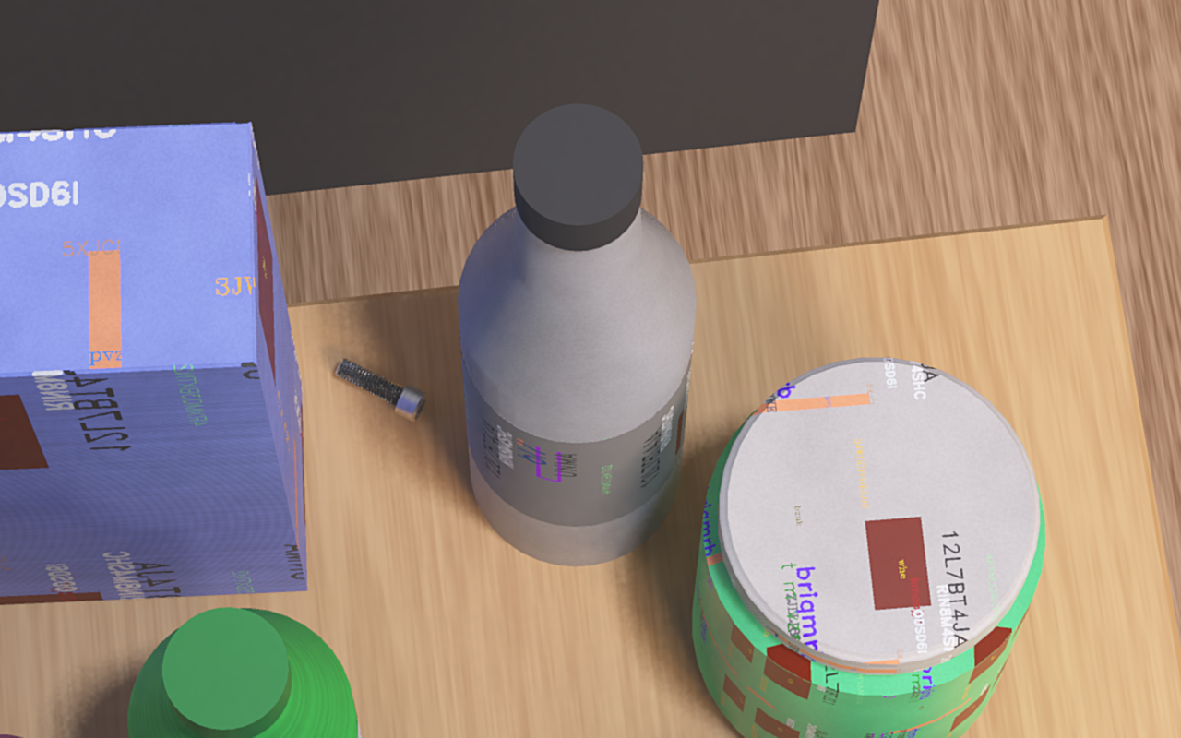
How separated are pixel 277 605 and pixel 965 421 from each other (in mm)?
218

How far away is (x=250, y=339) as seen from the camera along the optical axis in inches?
37.11

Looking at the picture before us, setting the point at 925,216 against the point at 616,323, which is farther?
the point at 925,216

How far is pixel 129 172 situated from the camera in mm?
956

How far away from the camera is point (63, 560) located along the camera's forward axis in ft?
3.564

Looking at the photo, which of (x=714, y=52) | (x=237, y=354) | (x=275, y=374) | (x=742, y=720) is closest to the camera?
(x=237, y=354)

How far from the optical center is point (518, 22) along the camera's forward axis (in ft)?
5.565

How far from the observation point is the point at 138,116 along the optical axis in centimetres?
174.4

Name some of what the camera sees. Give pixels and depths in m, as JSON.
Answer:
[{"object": "bottle", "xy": [576, 348], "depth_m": 0.979}]

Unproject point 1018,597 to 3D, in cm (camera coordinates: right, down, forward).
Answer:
(10.9, 5.8, 102.2)

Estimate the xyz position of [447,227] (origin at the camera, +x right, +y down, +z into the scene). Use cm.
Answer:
(-6.5, -6.5, 184.4)

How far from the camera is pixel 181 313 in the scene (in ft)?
3.099

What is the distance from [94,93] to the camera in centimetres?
171.4

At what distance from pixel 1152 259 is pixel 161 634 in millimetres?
820

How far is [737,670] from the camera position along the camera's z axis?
1.057 m

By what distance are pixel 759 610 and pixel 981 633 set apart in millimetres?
56

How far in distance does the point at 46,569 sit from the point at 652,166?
795 millimetres

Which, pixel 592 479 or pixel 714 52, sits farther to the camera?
pixel 714 52
